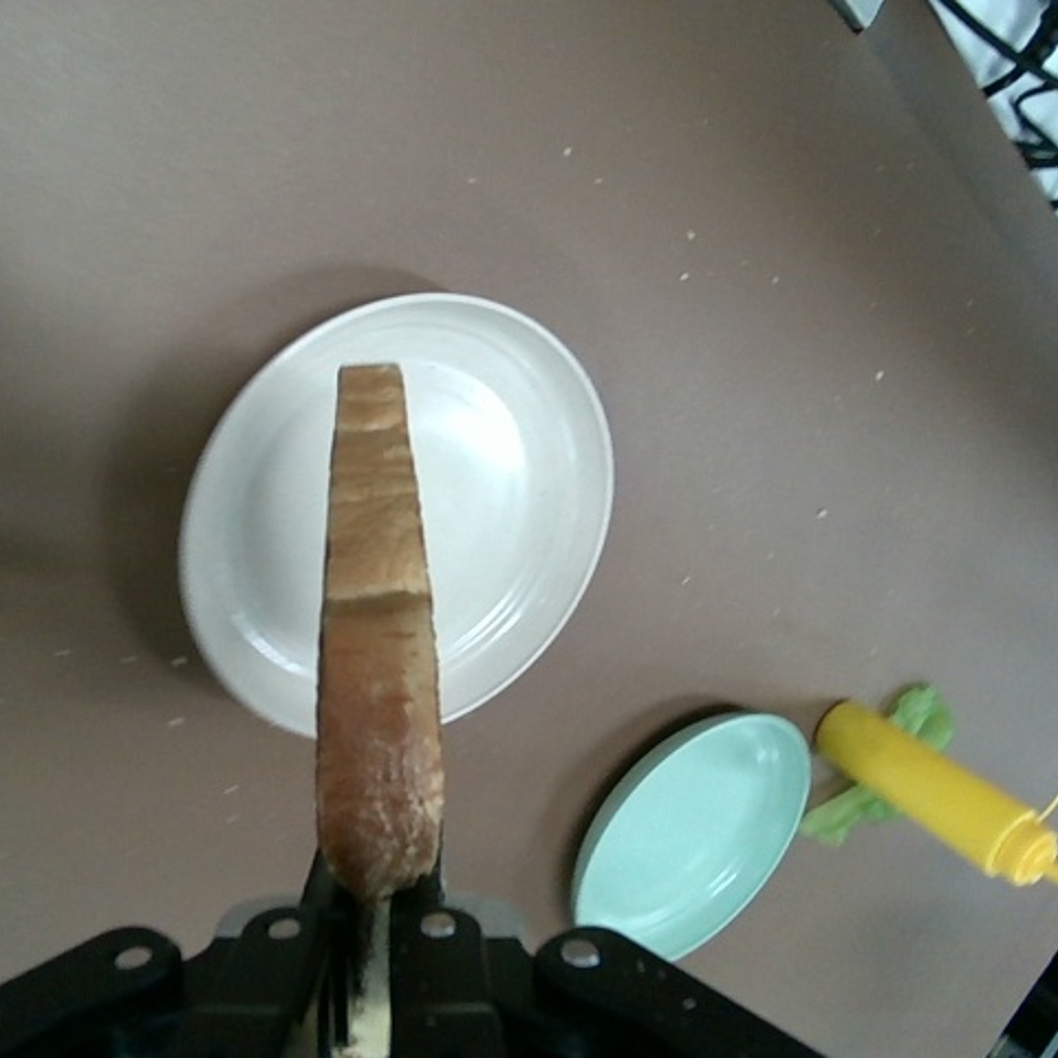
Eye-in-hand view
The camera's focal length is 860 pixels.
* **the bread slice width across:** 16 mm.
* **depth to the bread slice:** 119 mm.
